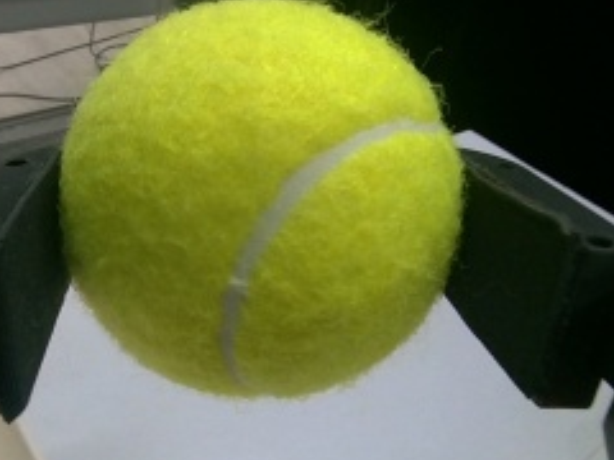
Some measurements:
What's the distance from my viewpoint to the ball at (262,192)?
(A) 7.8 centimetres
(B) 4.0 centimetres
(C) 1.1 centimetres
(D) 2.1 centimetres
(A)
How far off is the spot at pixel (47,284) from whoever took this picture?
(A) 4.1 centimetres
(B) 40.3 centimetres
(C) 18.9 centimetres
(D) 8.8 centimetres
(D)
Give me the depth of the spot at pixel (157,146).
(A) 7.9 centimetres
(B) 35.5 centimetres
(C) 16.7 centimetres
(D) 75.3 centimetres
(A)
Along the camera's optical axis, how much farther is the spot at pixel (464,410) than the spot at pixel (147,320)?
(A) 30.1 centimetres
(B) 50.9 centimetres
(A)
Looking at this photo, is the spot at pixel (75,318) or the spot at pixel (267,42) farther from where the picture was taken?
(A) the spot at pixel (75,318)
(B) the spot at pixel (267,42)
(A)
